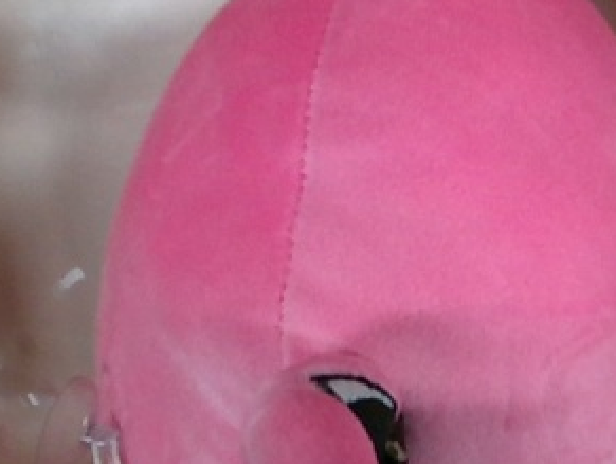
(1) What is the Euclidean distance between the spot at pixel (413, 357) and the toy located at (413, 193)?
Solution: 0.032 m
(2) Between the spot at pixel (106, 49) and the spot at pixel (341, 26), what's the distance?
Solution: 0.137 m
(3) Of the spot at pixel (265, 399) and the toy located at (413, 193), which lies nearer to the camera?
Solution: the spot at pixel (265, 399)
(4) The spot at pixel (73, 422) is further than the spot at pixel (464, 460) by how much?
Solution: 0.179 m
